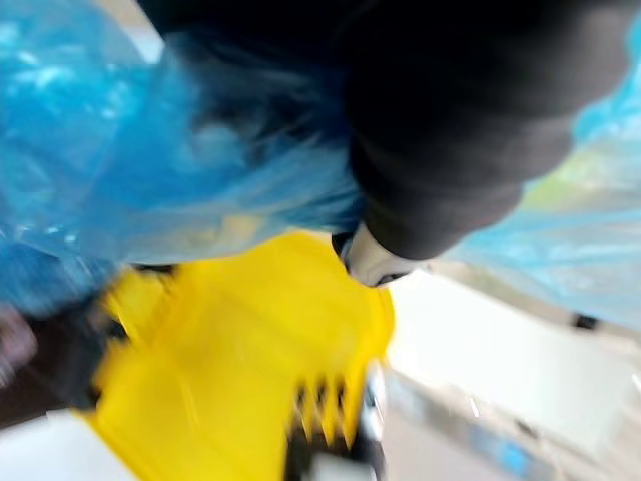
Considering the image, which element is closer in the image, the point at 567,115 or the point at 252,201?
the point at 567,115

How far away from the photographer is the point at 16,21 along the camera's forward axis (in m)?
0.07

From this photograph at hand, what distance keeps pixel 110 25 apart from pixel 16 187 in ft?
0.23

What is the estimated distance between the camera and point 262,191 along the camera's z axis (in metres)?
0.10

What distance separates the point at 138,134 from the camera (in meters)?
0.09

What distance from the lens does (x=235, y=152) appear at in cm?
8.9

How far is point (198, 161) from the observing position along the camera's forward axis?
3.62 inches

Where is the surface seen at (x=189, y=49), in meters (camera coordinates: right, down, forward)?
(-0.032, -0.046, 0.070)

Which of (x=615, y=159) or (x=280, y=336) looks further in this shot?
(x=280, y=336)

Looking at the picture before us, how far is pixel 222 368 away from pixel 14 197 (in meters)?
0.26

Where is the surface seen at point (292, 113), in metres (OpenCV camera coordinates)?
(-0.010, -0.035, 0.080)

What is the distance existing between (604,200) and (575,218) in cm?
1.1

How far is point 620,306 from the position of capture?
0.14 meters

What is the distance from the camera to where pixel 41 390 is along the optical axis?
10.54 inches

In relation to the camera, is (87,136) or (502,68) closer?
(502,68)

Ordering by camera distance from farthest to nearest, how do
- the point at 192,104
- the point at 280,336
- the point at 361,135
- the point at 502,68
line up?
the point at 280,336
the point at 192,104
the point at 361,135
the point at 502,68

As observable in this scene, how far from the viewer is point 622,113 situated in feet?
0.31

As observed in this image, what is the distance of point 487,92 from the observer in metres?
0.04

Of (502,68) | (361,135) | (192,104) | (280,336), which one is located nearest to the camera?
(502,68)

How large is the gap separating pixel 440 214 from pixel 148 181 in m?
0.09

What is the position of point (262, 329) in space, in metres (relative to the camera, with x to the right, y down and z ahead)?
(-0.071, 0.087, 0.322)

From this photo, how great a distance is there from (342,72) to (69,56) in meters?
0.07
